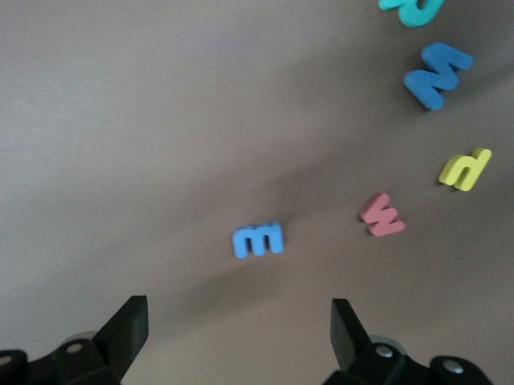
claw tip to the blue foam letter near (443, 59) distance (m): 0.21
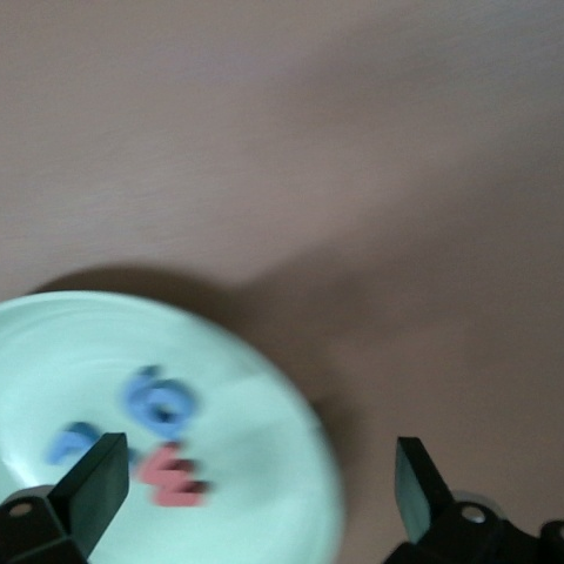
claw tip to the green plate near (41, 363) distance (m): 0.12
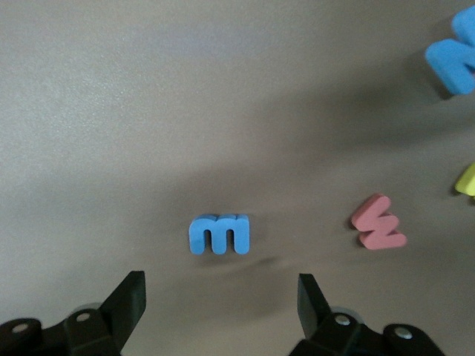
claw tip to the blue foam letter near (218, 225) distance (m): 0.04
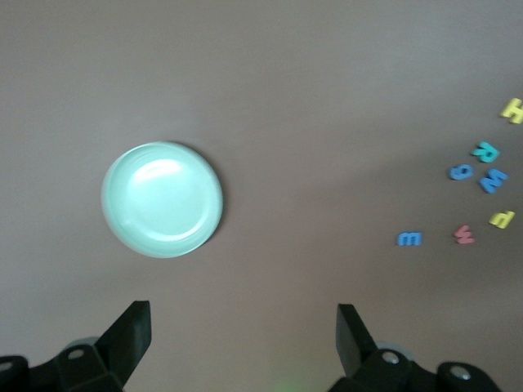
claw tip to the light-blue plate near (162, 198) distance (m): 0.43
